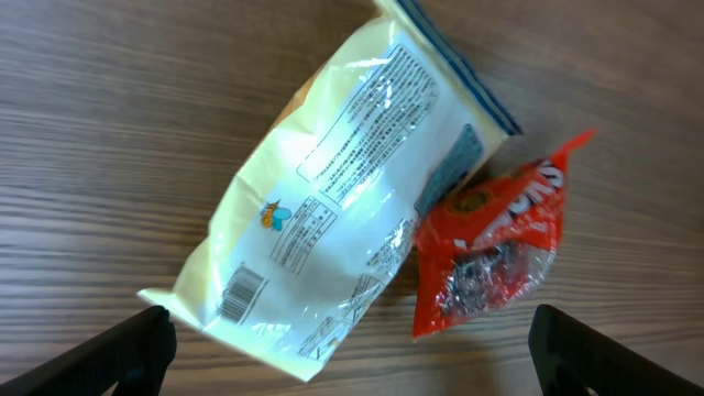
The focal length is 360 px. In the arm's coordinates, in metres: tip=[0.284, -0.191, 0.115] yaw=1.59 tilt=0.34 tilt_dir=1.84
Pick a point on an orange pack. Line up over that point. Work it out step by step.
Orange pack: at (490, 232)
Where the gripper would land: (291, 202)
Offset right in the image ≈ 0.111 m
Offset up in the image ≈ -0.027 m
Image right, in the arm's axes = (cos(yaw), sin(yaw)) = (cos(1.59), sin(1.59)) = (-0.019, 1.000)
Image up, in the arm's axes = (-sin(yaw), cos(yaw)) = (-1.000, -0.019)
Move = offset right × image right + offset up × image up = 0.111 × (-0.019, 1.000) + (-0.027) × (-1.000, -0.019) = (0.025, 0.112) m
New position = tip + move = (0.284, -0.191) + (0.025, 0.112) = (0.309, -0.079) m
Length of the move = √(0.025² + 0.112²) = 0.115 m
Lined up before the move (within 0.02 m)? 0.115 ≥ 0.02, so no
